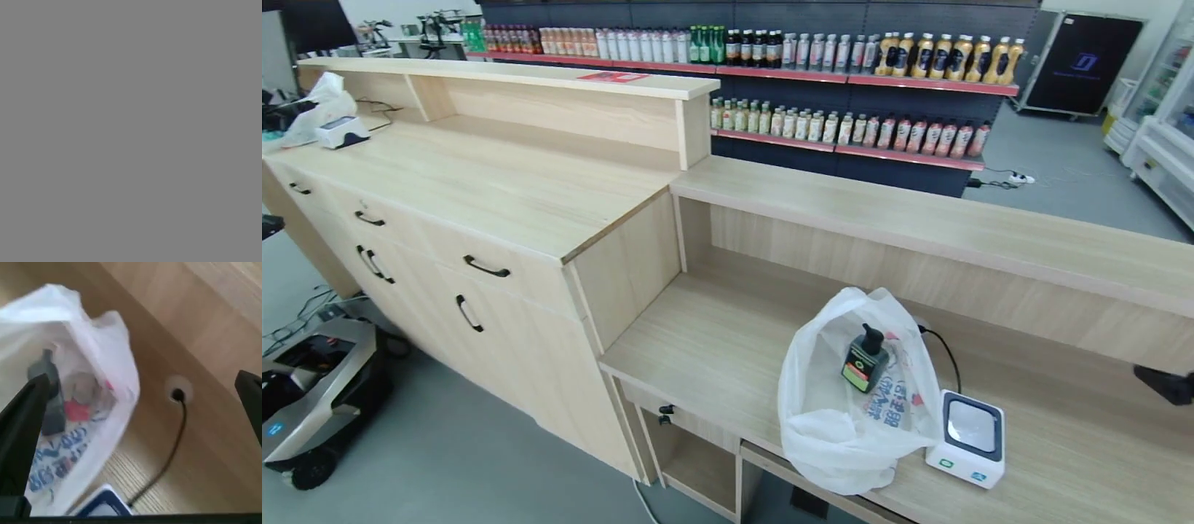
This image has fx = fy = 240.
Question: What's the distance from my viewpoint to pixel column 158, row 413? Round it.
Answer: It's about 36 cm away.

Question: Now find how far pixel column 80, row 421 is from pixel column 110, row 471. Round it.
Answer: Straight line: 8 cm.

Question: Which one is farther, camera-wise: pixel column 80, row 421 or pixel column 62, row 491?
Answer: Farther: pixel column 80, row 421

